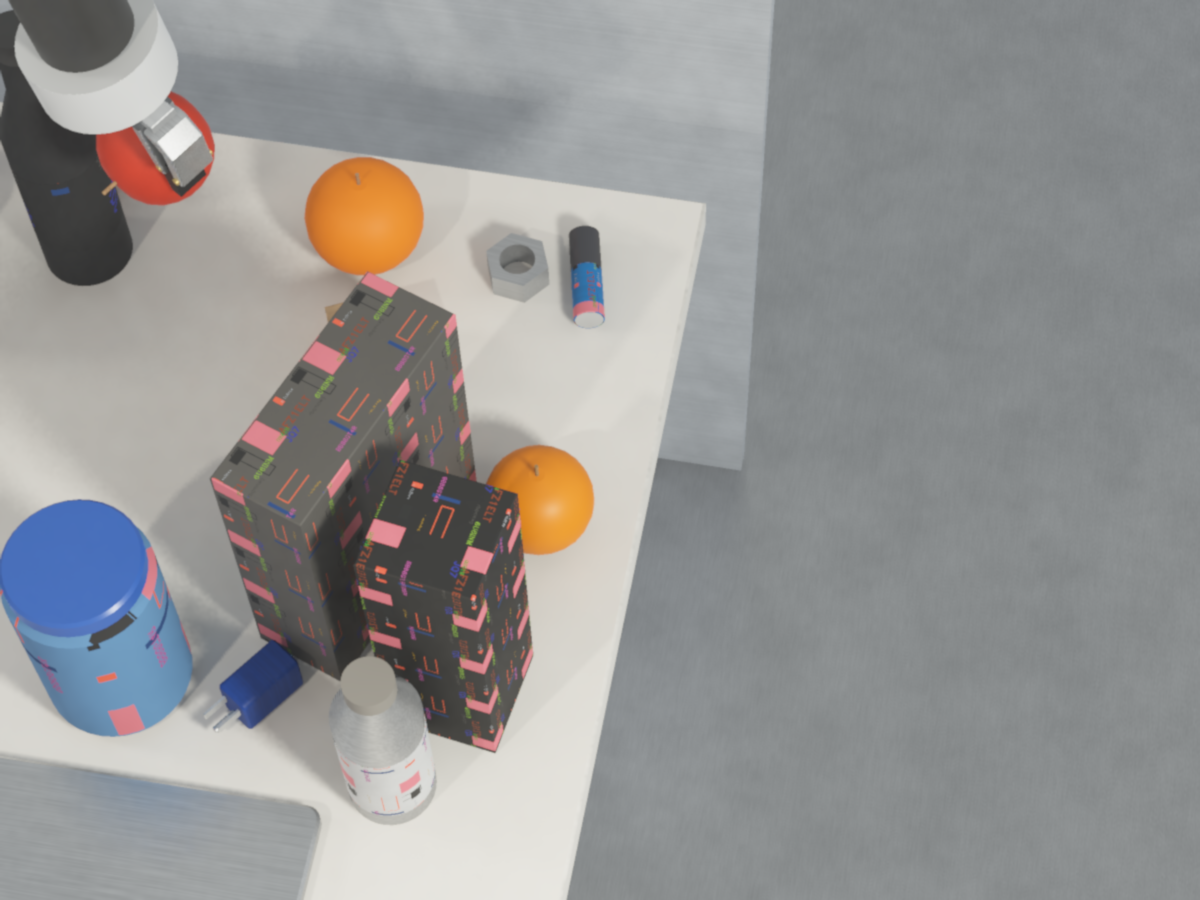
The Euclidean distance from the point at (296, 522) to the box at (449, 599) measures 0.3 ft.
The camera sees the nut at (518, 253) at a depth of 5.3 ft.
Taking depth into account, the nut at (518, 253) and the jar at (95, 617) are 1.4 ft apart.
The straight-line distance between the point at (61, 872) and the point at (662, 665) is 3.4 ft.
